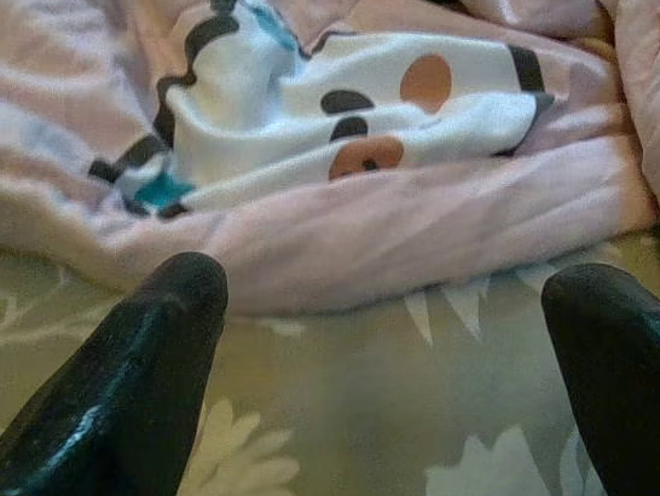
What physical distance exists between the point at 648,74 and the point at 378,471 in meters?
0.20

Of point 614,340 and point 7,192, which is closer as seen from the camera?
point 614,340

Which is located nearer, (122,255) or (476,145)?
(122,255)

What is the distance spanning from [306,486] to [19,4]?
0.23 metres

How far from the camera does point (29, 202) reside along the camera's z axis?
166 mm

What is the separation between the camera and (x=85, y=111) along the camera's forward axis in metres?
0.20

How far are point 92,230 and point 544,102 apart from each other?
0.19 metres

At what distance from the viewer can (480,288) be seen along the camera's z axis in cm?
20.4

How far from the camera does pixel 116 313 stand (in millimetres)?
74

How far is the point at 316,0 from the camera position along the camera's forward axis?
259mm

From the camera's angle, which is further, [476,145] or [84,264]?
[476,145]

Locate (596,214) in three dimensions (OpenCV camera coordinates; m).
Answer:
(0.112, -0.014, 0.202)

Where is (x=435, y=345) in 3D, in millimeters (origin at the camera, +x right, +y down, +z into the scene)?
(43, 39, 198)

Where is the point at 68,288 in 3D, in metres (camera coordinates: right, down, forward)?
(-0.101, 0.016, 0.194)

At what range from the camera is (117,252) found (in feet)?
0.56

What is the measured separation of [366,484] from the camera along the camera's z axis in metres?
0.20

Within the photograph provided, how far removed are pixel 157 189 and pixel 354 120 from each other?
88 mm

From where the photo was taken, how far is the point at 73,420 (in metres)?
0.06

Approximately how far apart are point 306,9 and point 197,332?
221mm

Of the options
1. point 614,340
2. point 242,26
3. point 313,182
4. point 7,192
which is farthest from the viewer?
point 242,26

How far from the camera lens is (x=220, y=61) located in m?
0.22

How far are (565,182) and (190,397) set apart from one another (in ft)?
0.59

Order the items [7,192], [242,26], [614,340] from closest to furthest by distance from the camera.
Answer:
[614,340] < [7,192] < [242,26]
